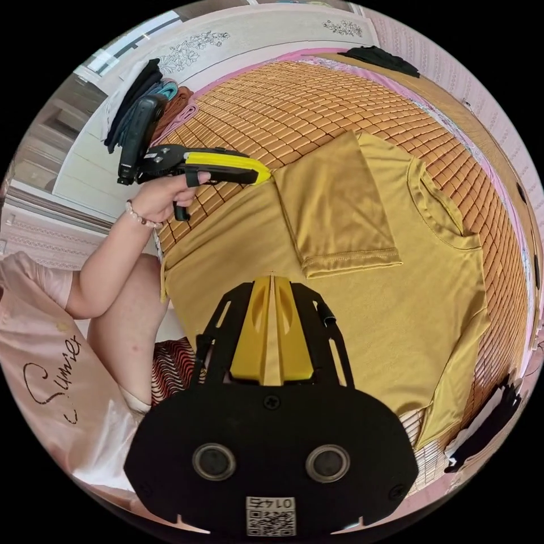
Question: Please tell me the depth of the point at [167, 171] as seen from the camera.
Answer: 139 mm

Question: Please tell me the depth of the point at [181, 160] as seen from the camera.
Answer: 138 mm

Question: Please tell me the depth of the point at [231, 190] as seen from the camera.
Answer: 248 mm

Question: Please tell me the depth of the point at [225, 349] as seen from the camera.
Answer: 67 mm

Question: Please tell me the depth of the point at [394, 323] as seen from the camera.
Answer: 177 mm

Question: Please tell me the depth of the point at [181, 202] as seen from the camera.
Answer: 190 mm

